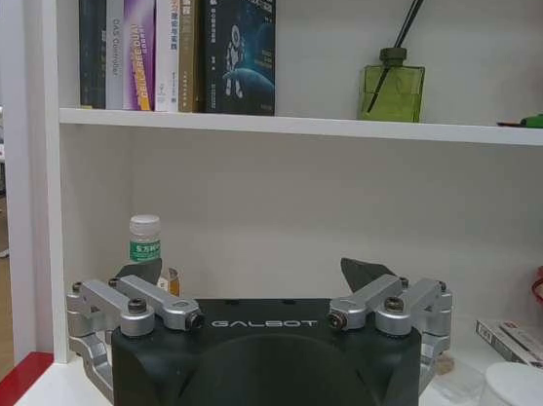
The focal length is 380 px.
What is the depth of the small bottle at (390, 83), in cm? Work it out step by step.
Actual size ≈ 9.0 cm
Opposite edges: (362, 82), (422, 86)
Apparent size = √((422 − 362)² + (86 − 82)²) = 60 px
Distance from the camera = focal length × actual size / apparent size = 380 × 9.0 / 60 = 57.0 cm
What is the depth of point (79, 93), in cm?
49.4
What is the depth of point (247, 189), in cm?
67.2
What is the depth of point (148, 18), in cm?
48.2
